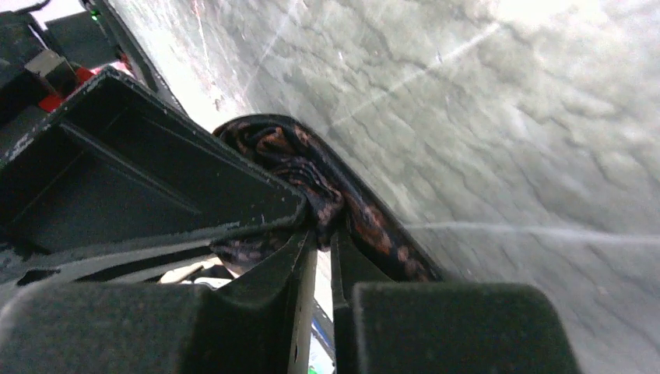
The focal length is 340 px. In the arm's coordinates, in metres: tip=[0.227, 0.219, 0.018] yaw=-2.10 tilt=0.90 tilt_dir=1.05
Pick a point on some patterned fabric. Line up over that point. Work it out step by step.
Patterned fabric: pixel (271, 139)
Spot straight below the gripper: (339, 217)
Offset right in the image ≈ -0.027 m
Offset up in the image ≈ 0.036 m
Image right, in the arm's axes = (cos(yaw), sin(yaw)) = (cos(-2.10), sin(-2.10)) = (-0.505, -0.863)
Image up, in the arm's axes = (-sin(yaw), cos(yaw)) = (0.863, -0.505)
Move = offset right × image right + offset up × image up = -0.027 × (-0.505, -0.863) + 0.036 × (0.863, -0.505) = (0.045, 0.005) m
New position = tip + move = (0.227, 0.219) + (0.045, 0.005) = (0.272, 0.224) m
Length of the move = √(0.045² + 0.005²) = 0.045 m
Lined up already (within 0.02 m)? 0.045 ≥ 0.02, so no
